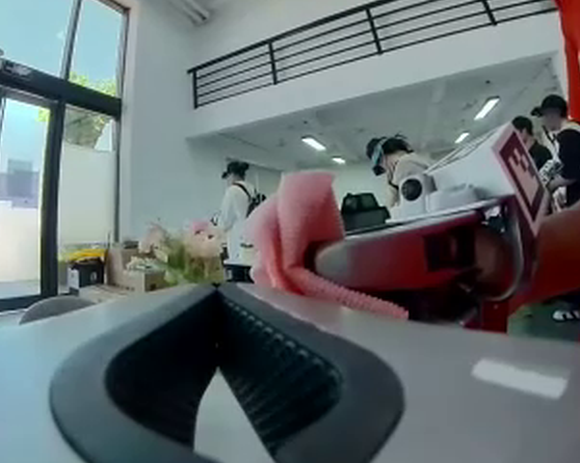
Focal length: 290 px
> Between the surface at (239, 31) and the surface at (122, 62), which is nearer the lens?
The surface at (122, 62).
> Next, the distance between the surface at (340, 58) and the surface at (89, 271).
14.2 ft.
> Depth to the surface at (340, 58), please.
12.1 ft.
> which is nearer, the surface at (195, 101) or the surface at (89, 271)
The surface at (89, 271).
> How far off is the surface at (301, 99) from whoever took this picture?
12.5 ft.
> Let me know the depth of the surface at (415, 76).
10.9 ft.
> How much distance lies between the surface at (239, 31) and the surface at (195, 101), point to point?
4.8 ft.
